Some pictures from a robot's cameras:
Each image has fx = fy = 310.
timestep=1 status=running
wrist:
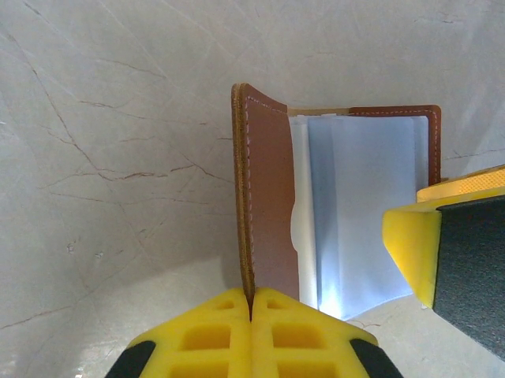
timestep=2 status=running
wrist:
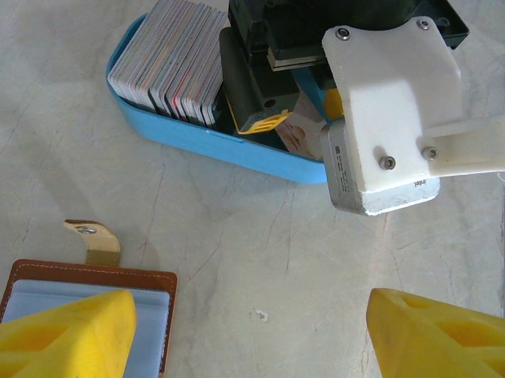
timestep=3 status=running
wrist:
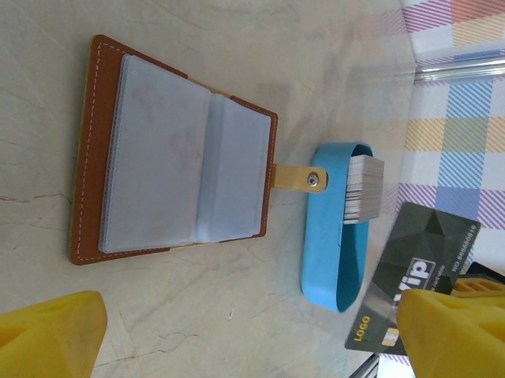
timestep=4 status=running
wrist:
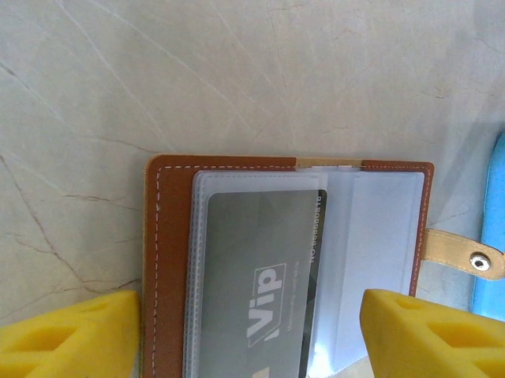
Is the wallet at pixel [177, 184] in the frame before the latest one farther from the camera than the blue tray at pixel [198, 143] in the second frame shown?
no
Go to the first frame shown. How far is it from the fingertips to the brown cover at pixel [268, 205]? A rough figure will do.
4 cm
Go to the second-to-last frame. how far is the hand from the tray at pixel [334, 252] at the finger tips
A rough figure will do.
24 cm
